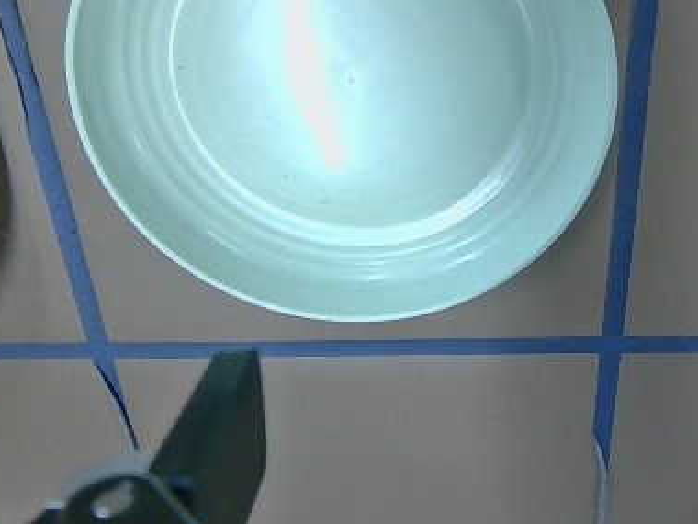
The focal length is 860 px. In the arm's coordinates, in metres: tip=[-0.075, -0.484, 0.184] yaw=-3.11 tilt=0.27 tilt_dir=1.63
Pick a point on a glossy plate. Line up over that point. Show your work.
Glossy plate: pixel (342, 68)
Spot straight below the gripper: (491, 40)
Gap right in the image ~ -0.056 m
Gap up in the image ~ -0.010 m
Image right, in the arm's axes = (cos(yaw), sin(yaw)) = (cos(-3.11), sin(-3.11)) = (-1.000, -0.032)
Image up, in the arm's axes = (-sin(yaw), cos(yaw)) = (0.032, -1.000)
Move = gap right * image right + gap up * image up = -0.056 * (-1.000, -0.032) + (-0.010) * (0.032, -1.000) = (0.056, 0.012) m
Goal = tip + move = (-0.075, -0.484) + (0.056, 0.012) = (-0.019, -0.472) m
Length of the move = sqrt(0.056**2 + 0.012**2) = 0.057 m
Already lined up (within 0.02 m)? 0.057 >= 0.02, so no
